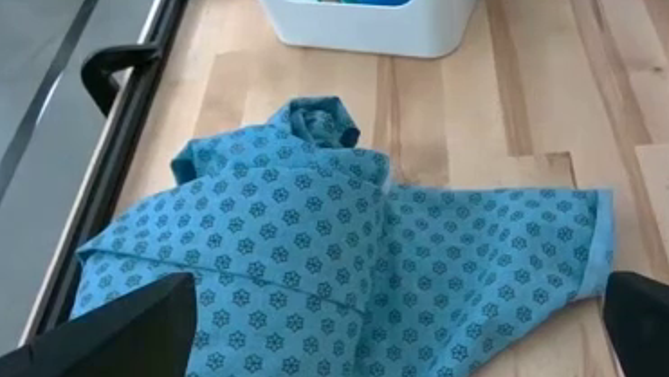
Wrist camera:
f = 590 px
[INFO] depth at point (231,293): 12.6 in
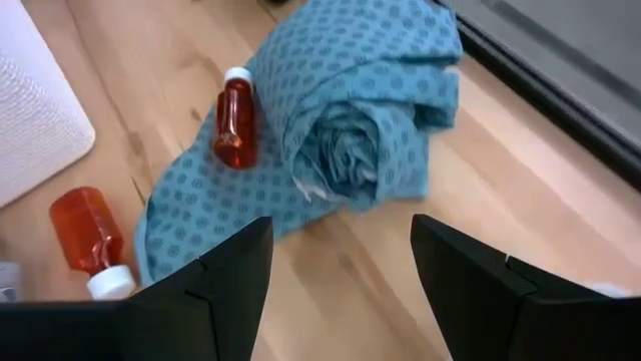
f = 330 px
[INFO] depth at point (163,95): 14.1 in
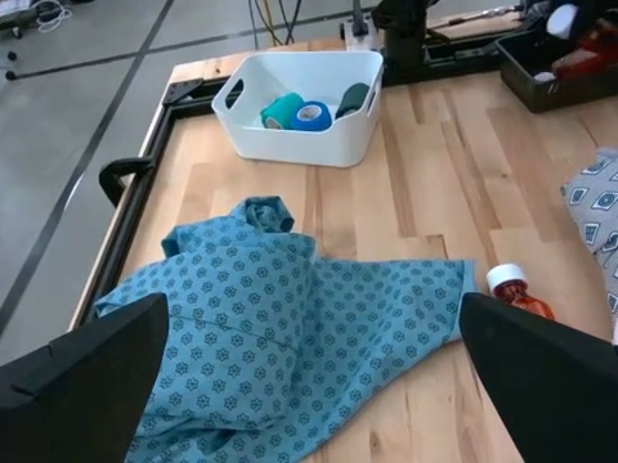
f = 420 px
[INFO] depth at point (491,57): 22.6 in
